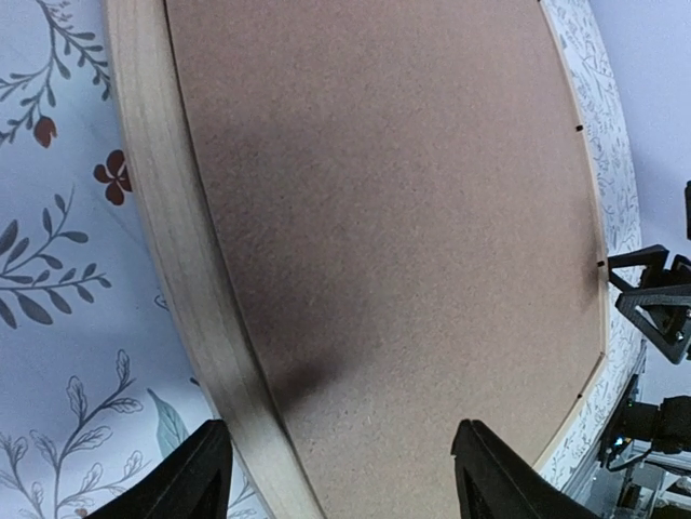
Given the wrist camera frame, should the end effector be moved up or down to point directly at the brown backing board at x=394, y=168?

up

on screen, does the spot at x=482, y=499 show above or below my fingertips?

below

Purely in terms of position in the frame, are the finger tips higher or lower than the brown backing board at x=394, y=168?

lower

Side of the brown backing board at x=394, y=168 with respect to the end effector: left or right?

right

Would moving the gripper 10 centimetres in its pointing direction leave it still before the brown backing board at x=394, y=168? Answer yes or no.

no

